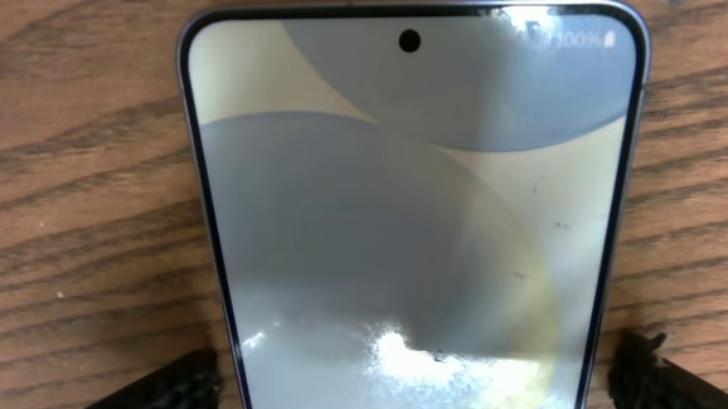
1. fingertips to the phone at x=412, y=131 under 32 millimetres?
No.
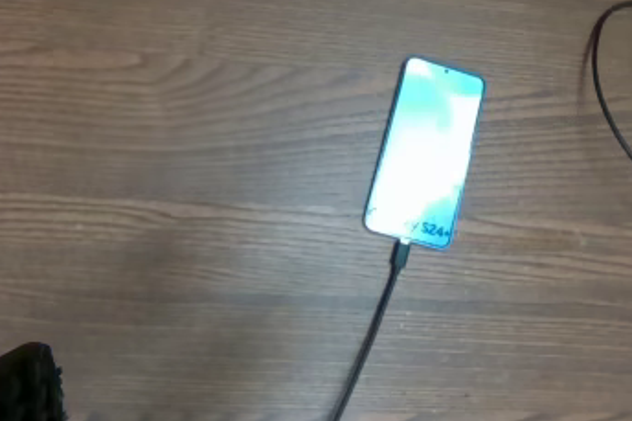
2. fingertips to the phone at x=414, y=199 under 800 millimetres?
Yes.
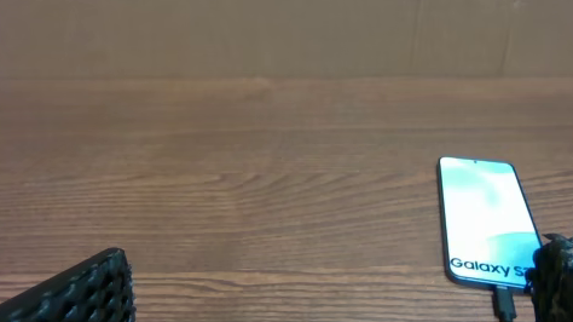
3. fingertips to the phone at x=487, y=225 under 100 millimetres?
No.
